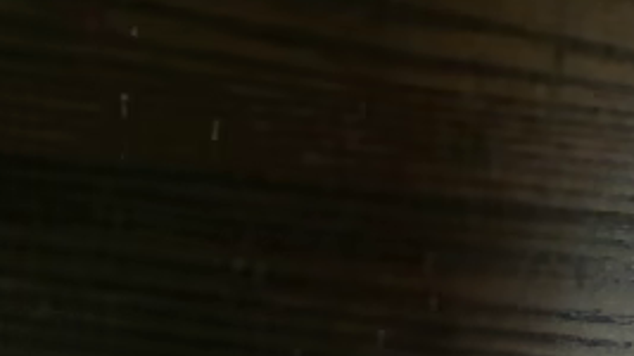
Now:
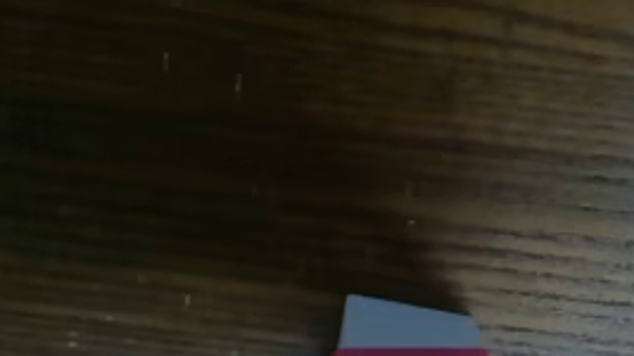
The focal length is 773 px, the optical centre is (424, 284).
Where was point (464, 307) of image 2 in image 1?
out of view
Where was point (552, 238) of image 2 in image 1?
[609, 320]
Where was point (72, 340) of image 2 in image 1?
out of view
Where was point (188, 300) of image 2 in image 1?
out of view
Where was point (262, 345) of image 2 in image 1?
out of view
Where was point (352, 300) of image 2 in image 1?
out of view
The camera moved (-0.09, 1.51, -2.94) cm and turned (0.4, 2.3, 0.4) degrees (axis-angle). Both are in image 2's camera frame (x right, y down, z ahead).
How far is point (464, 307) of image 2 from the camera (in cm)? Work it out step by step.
In image 1: out of view, so can't triangulate
Depth by eye ≈ 15.3 cm
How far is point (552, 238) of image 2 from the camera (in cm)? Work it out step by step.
In image 1: (609, 320)
Lens distortion: small
Without the rotation = (609, 320) rotated by (-0.4, -2.3, -0.4) degrees = (577, 324)
Disparity in y = 324 − 238 = 86 px
Pixels from centre = 324 − 284 = 40 px
Depth = (focal length × move down − pixels from centre × move ahead) / disparity = (773 × 1.51 − 40 × (-2.94)) / 86 = (1167.23 − (-117.6)) / 86 = 1284.83 / 86 = 14.9 cm
